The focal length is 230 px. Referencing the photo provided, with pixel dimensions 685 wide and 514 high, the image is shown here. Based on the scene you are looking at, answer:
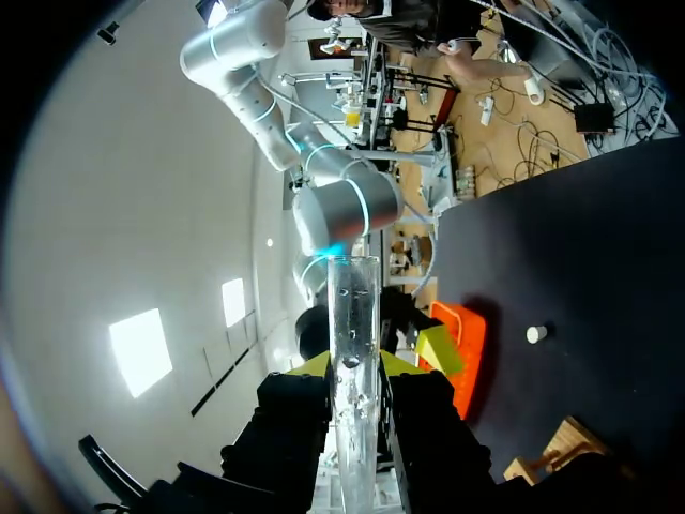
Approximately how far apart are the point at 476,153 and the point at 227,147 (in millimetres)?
3035

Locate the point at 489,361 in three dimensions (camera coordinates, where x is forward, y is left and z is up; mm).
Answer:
(347, -255, -175)

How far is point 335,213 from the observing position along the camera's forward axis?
32.2 cm

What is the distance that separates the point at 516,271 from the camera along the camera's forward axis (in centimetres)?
29.4

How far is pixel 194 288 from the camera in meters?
2.005

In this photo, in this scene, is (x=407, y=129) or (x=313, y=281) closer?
(x=313, y=281)

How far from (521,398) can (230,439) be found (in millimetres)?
3383

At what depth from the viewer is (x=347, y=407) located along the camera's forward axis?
0.304 ft

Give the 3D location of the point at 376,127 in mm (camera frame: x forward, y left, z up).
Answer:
(2035, -232, 1460)

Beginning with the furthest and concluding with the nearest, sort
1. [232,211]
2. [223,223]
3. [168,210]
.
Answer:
[232,211] → [223,223] → [168,210]

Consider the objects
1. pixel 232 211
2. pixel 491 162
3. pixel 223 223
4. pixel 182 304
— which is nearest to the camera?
pixel 491 162

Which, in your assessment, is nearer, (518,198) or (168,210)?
(518,198)

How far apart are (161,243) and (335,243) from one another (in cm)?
204.1

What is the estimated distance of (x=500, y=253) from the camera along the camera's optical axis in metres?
0.338

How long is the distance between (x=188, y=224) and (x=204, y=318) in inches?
42.31

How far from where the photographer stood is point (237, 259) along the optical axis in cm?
310.4

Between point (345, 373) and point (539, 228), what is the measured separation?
315 millimetres

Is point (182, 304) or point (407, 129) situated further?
point (407, 129)

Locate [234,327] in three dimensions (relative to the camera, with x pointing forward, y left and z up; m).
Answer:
(2.895, 1.718, -0.849)

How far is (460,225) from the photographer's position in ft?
1.591

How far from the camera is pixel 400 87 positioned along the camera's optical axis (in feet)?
8.163

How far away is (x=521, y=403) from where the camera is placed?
0.233 metres

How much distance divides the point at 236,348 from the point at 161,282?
1.709m
